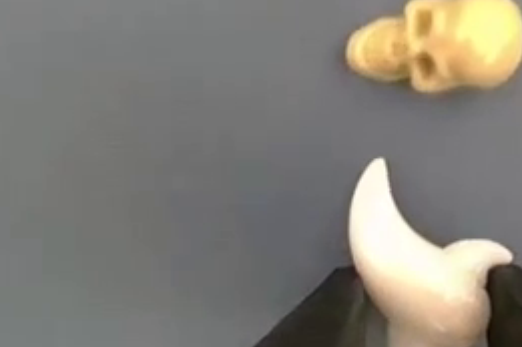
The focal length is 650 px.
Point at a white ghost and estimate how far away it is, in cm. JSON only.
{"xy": [410, 263], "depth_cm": 10.4}
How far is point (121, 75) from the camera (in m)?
0.100
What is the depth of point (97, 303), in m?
0.108
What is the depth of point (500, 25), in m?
0.090
